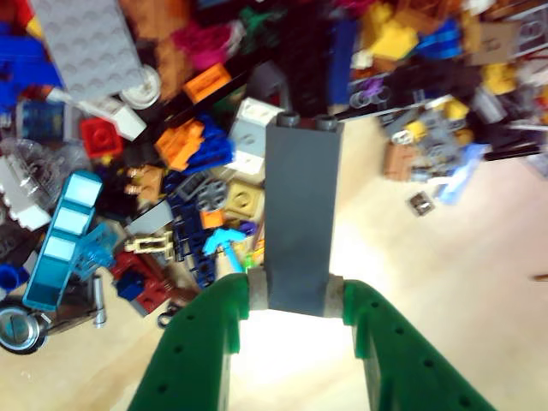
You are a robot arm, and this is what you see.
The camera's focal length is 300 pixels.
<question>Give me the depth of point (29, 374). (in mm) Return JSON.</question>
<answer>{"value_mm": 259}</answer>
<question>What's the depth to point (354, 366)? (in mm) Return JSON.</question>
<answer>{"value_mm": 258}</answer>
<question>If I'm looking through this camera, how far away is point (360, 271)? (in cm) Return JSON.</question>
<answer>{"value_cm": 24.9}</answer>
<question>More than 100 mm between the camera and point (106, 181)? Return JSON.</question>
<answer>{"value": true}</answer>
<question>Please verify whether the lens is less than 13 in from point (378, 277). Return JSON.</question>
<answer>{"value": true}</answer>
